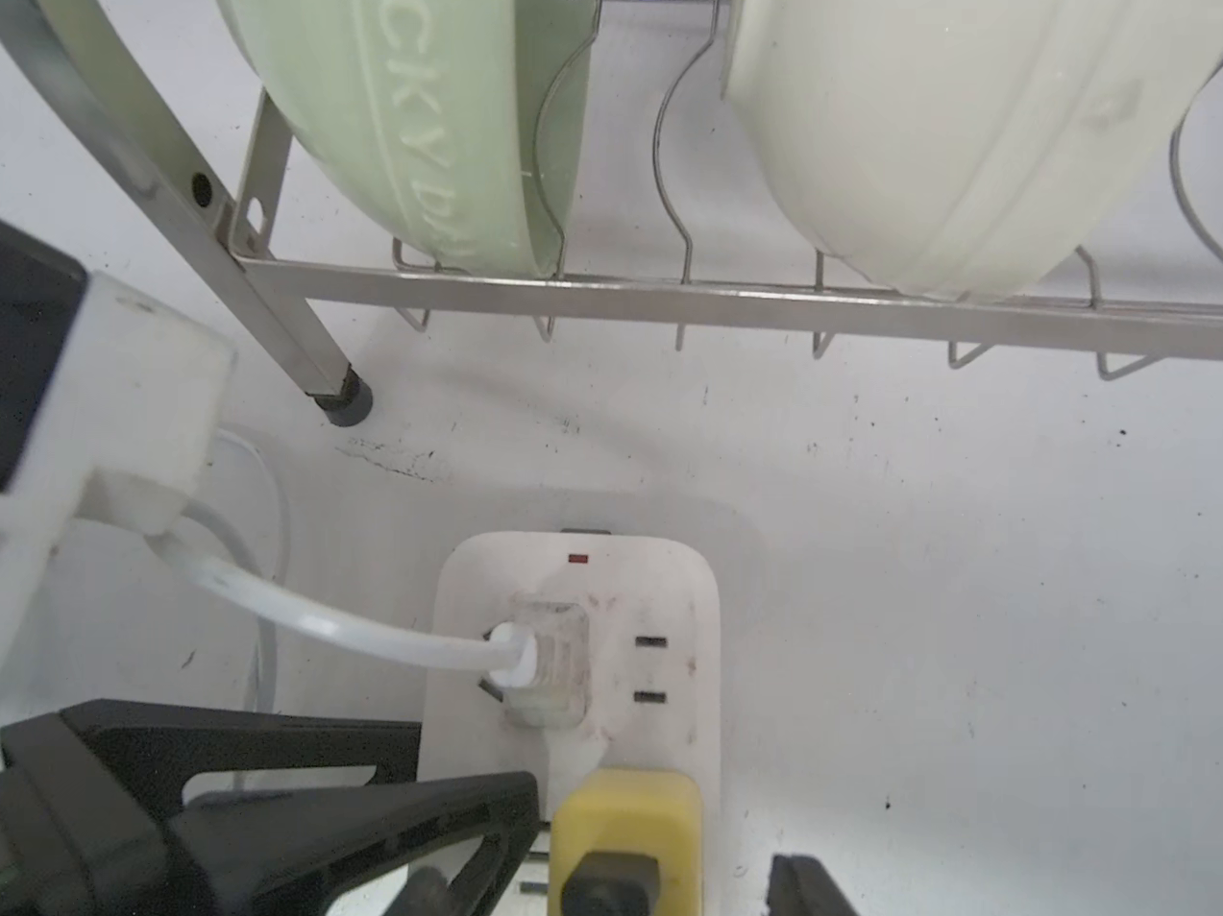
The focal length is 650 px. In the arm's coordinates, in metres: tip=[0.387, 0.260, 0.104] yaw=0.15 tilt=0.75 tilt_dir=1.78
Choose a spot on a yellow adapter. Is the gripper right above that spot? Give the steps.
Yellow adapter: at (655, 820)
Where the gripper would land: (571, 835)
Error right in the picture ~ 0.017 m
Error up in the picture ~ 0.003 m
Picture right, in the arm's axes = (cos(yaw), sin(yaw)) = (cos(0.15), sin(0.15)) = (0.989, 0.149)
Picture up, in the arm's axes = (-sin(yaw), cos(yaw)) = (-0.149, 0.989)
Move = error right * picture right + error up * picture up = 0.017 * (0.989, 0.149) + 0.003 * (-0.149, 0.989) = (0.016, 0.005) m
Goal = tip + move = (0.387, 0.260) + (0.016, 0.005) = (0.403, 0.265) m
Distance to move = sqrt(0.016**2 + 0.005**2) = 0.017 m
Lined up (within 0.02 m)? 0.017 < 0.02, so yes
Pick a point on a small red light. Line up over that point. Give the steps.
Small red light: at (577, 559)
Where the gripper would land: (571, 835)
Error right in the picture ~ 0.002 m
Error up in the picture ~ 0.060 m
Picture right, in the arm's axes = (cos(yaw), sin(yaw)) = (cos(0.15), sin(0.15)) = (0.989, 0.149)
Picture up, in the arm's axes = (-sin(yaw), cos(yaw)) = (-0.149, 0.989)
Move = error right * picture right + error up * picture up = 0.002 * (0.989, 0.149) + 0.060 * (-0.149, 0.989) = (-0.007, 0.060) m
Goal = tip + move = (0.387, 0.260) + (-0.007, 0.060) = (0.380, 0.320) m
Distance to move = sqrt((-0.007)**2 + 0.060**2) = 0.060 m
Lined up before moving (within 0.02 m)? 0.060 >= 0.02, so no
